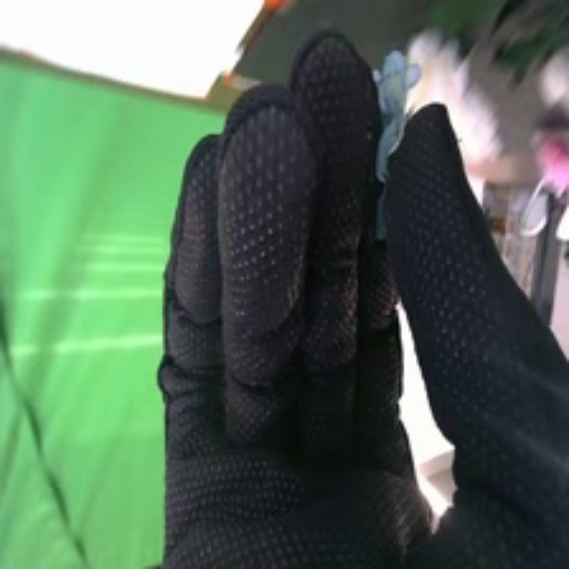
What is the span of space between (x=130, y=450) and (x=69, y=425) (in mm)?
222

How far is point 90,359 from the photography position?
106.2cm

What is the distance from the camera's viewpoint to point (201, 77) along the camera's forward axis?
0.272 m

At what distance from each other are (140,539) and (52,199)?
33.53 inches

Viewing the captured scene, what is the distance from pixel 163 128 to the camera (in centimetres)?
109.9

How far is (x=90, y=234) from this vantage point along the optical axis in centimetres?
101.9

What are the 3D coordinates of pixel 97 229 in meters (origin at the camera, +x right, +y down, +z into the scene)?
(-0.685, -0.107, 1.029)

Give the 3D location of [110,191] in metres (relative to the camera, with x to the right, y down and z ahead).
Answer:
(-0.643, -0.186, 1.036)

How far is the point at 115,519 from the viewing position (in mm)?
1172

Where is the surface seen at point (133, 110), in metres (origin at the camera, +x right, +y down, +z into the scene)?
(-0.564, -0.355, 1.044)

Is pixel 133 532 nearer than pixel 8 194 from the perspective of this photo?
No

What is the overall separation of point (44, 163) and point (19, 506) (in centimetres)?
67.8

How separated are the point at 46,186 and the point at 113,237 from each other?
0.687ft

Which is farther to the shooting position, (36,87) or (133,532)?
(133,532)

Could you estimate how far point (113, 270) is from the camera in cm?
106.8

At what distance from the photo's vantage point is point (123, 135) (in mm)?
1038

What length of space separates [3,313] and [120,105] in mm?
540

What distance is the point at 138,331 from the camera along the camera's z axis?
113.7 cm

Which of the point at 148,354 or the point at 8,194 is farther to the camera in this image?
the point at 148,354

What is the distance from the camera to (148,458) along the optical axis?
121.8 centimetres

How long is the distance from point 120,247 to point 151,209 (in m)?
0.135
